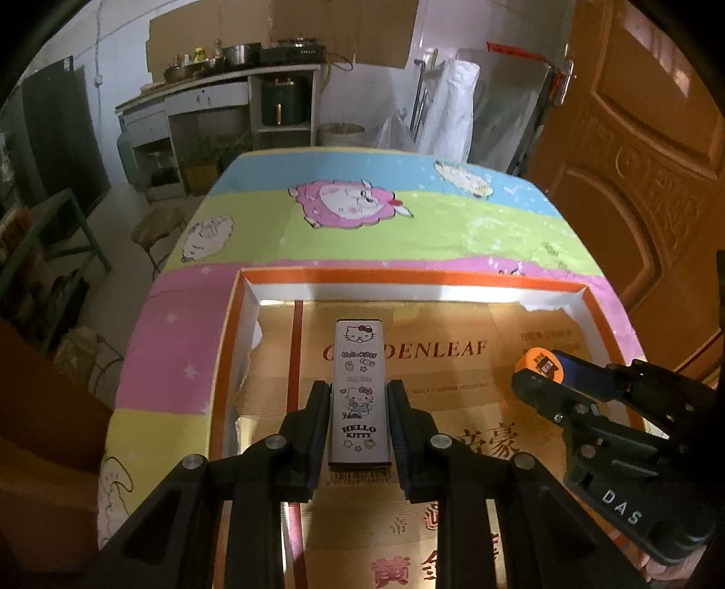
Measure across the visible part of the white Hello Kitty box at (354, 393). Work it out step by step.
Real size ≈ 2.2 cm
Edge pixels: (332, 394), (385, 392)
Size in pixels = √((385 − 332)² + (394 − 392)²) = 53 px
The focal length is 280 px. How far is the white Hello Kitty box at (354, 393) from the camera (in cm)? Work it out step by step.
Depth = focal length × real size / size in pixels = 280 × 2.2 / 53 = 11.6 cm
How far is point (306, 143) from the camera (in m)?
1.292
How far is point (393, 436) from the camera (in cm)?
9.7
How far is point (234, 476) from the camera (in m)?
0.067
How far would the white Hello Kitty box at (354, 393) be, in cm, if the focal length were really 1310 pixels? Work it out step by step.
Depth = focal length × real size / size in pixels = 1310 × 2.2 / 53 = 54.4 cm
